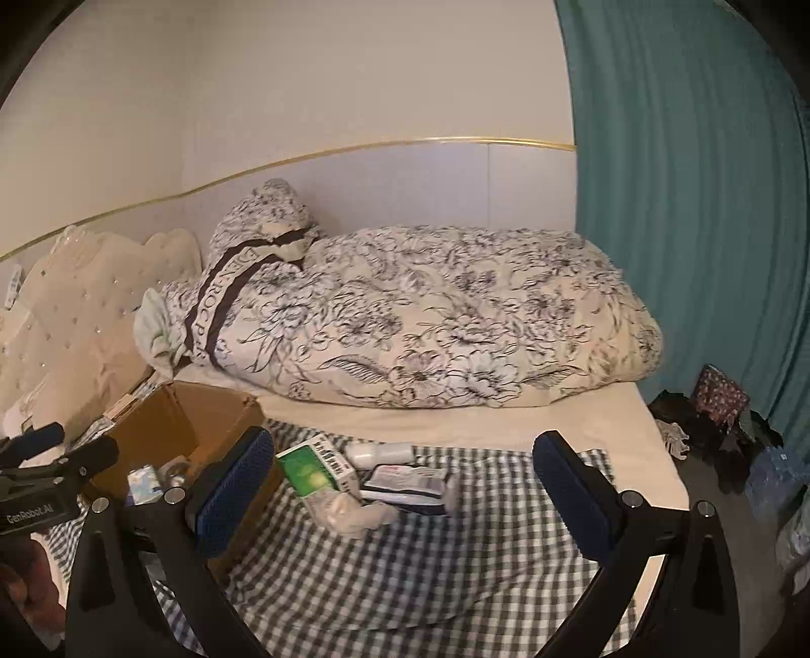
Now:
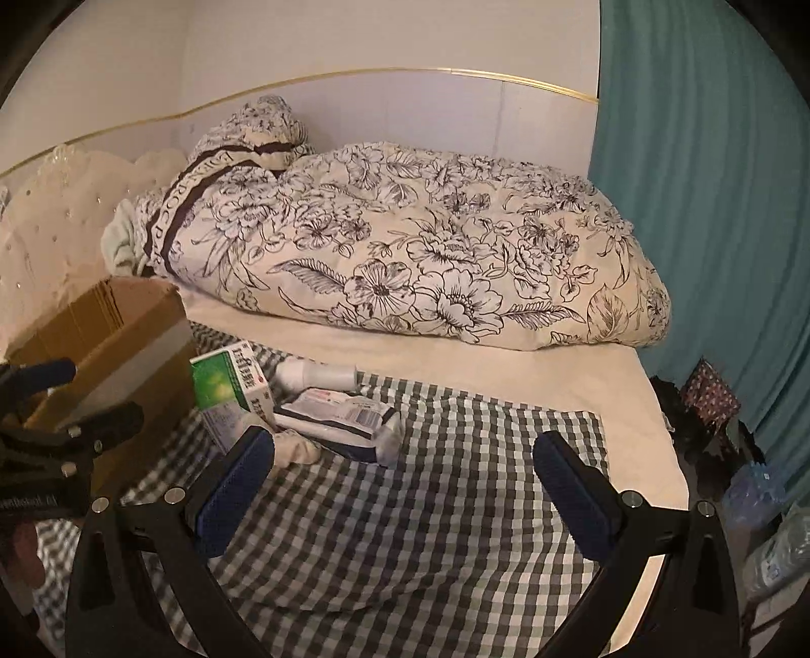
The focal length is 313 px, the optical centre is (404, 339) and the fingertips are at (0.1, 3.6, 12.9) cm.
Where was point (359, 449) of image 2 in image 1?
[432, 507]
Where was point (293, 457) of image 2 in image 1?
[382, 521]
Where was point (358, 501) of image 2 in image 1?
[433, 544]
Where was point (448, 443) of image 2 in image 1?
[493, 491]
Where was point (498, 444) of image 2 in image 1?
[530, 486]
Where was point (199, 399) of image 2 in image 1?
[298, 488]
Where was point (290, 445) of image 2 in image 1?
[378, 512]
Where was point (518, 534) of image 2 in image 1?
[553, 547]
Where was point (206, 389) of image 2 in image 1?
[301, 480]
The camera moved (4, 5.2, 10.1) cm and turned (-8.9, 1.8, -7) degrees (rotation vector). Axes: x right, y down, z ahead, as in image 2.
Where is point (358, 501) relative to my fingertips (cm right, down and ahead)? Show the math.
Match in image 1: (433, 544)
Lens distortion: too large to triangulate
Depth ≈ 26.2 cm
Right of the camera ≈ -4.3 cm
Down from the camera ≈ 15.1 cm
Offset = (right, down, depth) − fingertips = (-4.3, 15.1, 26.2) − (0.1, 3.6, 12.9) = (-4.4, 11.5, 13.3) cm
Between the fingers? no
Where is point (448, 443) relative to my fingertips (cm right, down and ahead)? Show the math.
Match in image 1: (493, 491)
Lens distortion: too large to triangulate
Depth ≈ 30.6 cm
Right of the camera ≈ 4.5 cm
Down from the camera ≈ 10.6 cm
Offset = (right, down, depth) − fingertips = (4.5, 10.6, 30.6) − (0.1, 3.6, 12.9) = (4.4, 7.0, 17.7) cm
Between the fingers? no
